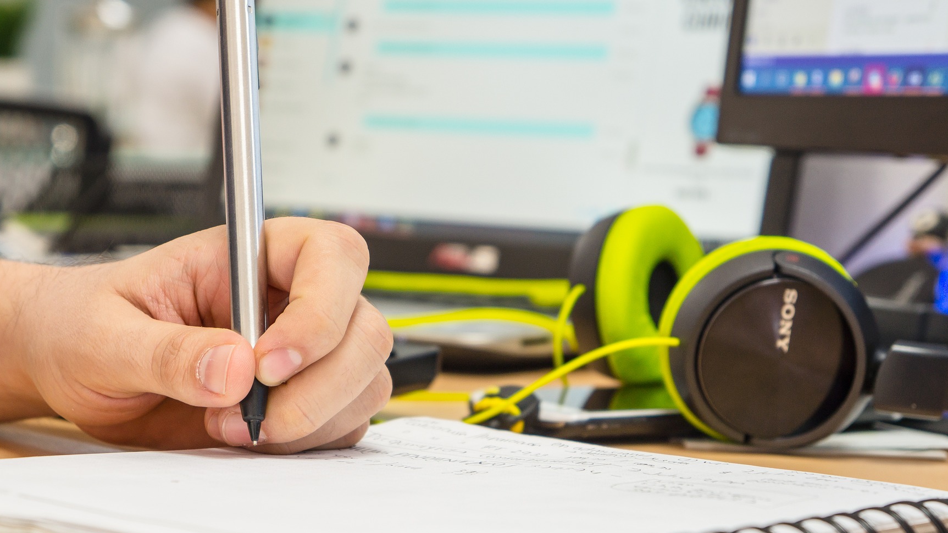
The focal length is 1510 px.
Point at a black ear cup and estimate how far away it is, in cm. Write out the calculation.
Pixel: (773, 349)
Edges: (667, 353), (876, 343)
Size in pixels = sqrt((876 - 667)^2 + (353 - 343)^2) = 209 px
True size ≈ 7.5 cm
Distance from the camera = focal length * true size / size in pixels = 1510 * 7.5 / 209 = 54.2 cm
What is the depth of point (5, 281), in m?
0.529
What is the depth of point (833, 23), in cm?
65.4
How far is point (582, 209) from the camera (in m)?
0.792
